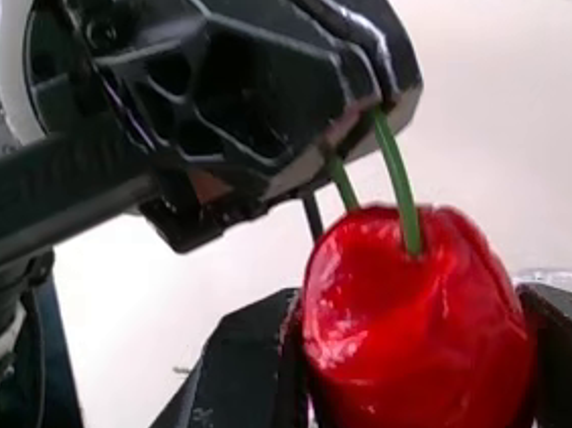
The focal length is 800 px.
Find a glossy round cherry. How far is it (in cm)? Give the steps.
Location: (414, 370)
Endpoints: (308, 369), (505, 270)
Size in pixels = sqrt((505 - 308)^2 + (369 - 270)^2) = 220 px
Actual size ≈ 2.3 cm
Distance from the camera = focal length * actual size / size in pixels = 800 * 2.3 / 220 = 8.4 cm
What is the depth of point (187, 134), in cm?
10.7
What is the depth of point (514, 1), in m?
0.53
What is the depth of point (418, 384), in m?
0.08
